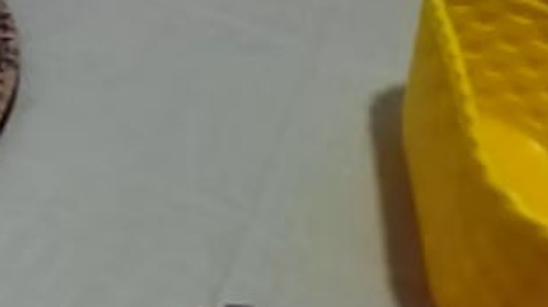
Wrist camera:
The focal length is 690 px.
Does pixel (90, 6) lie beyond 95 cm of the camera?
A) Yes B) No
B) No
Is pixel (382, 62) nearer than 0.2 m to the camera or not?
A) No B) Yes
A) No
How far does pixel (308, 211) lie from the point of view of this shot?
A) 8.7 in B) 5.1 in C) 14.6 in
C) 14.6 in
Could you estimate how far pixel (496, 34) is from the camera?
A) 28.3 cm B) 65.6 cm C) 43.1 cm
C) 43.1 cm
